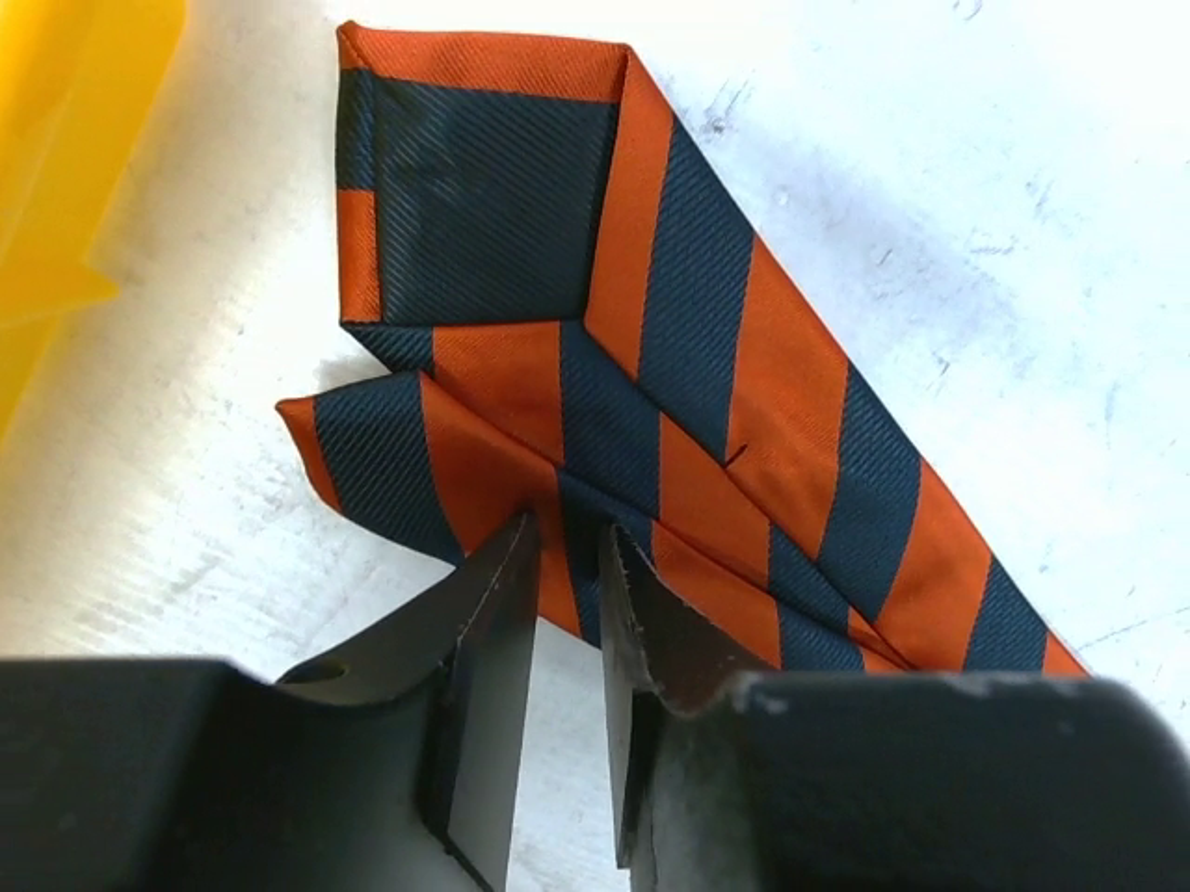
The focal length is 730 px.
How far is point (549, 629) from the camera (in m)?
0.163
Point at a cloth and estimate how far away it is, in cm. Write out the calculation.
Location: (605, 354)
Opposite edges: (431, 553), (795, 288)
Apparent span = √((795 - 431)² + (553 - 288)²) = 450 px
True span ≈ 8.9 cm
Distance from the camera = focal length · true span / apparent span = 730 · 8.9 / 450 = 14.4 cm
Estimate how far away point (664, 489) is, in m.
0.149
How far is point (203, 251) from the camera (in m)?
0.131
